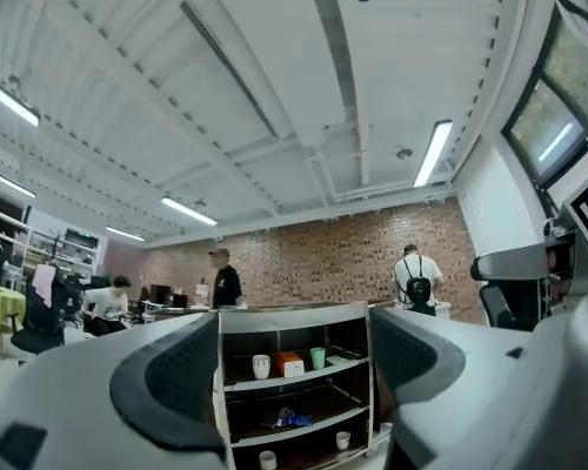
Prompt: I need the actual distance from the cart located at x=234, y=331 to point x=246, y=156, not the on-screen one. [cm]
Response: roughly 224.6 centimeters

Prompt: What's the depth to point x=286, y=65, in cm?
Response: roughly 94.5 centimeters

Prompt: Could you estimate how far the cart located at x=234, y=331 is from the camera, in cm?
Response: roughly 65.0 centimeters

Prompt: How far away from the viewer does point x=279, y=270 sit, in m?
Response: roughly 3.420 meters

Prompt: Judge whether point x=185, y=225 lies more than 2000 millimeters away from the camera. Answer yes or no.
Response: yes

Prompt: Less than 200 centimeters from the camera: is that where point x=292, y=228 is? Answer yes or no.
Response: no

